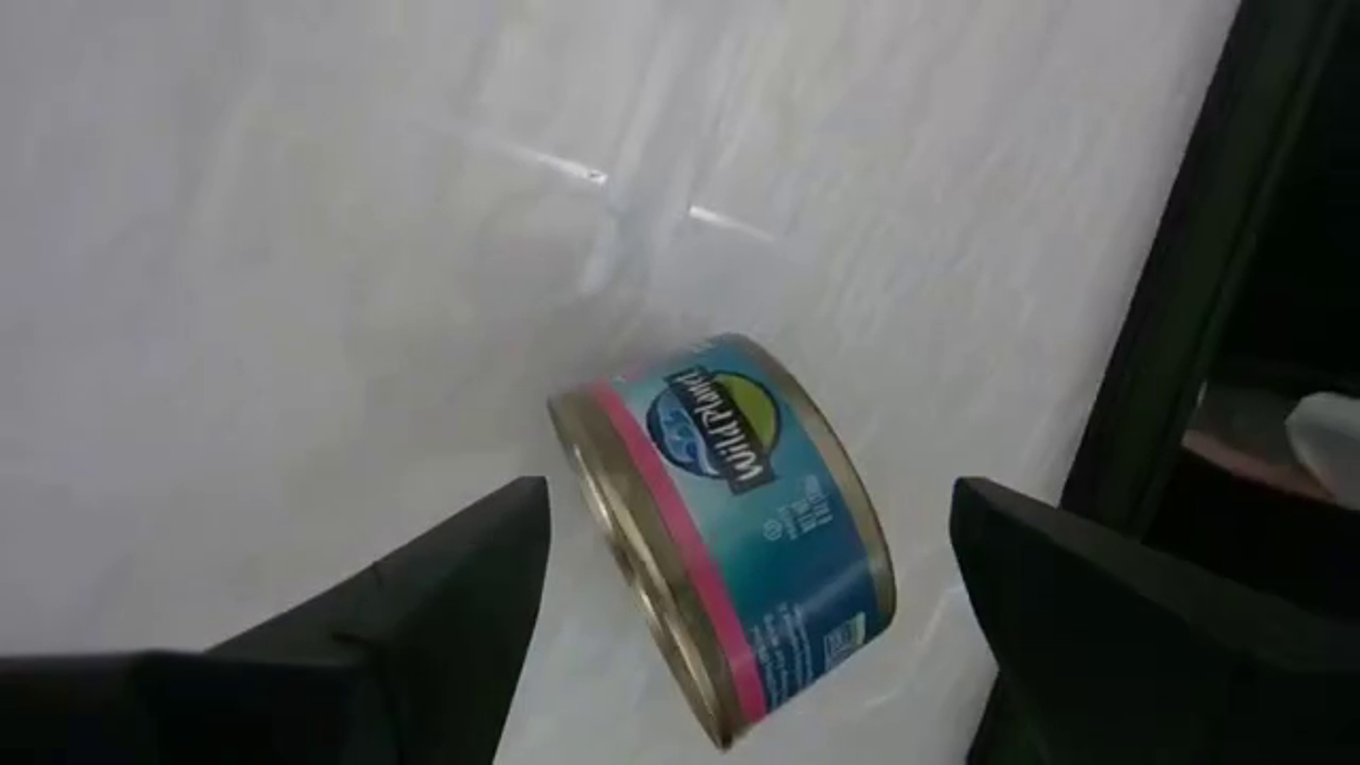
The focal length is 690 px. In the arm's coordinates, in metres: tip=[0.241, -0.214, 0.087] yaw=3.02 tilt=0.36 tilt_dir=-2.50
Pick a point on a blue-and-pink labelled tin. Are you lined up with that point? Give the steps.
Blue-and-pink labelled tin: at (734, 534)
Going straight down, the gripper lands at: (719, 481)
Error right in the picture ≈ 0.001 m
Error up in the picture ≈ -0.009 m
Picture right, in the arm's axes = (cos(yaw), sin(yaw)) = (cos(3.02), sin(3.02)) = (-0.993, 0.121)
Picture up, in the arm's axes = (-sin(yaw), cos(yaw)) = (-0.121, -0.993)
Move = error right × picture right + error up × picture up = 0.001 × (-0.993, 0.121) + (-0.009) × (-0.121, -0.993) = (0.000, 0.009) m
Goal = tip + move = (0.241, -0.214) + (0.000, 0.009) = (0.241, -0.205) m
Distance to move = √(0.000² + 0.009²) = 0.009 m
Lined up (within 0.02 m)? 0.009 < 0.02, so yes
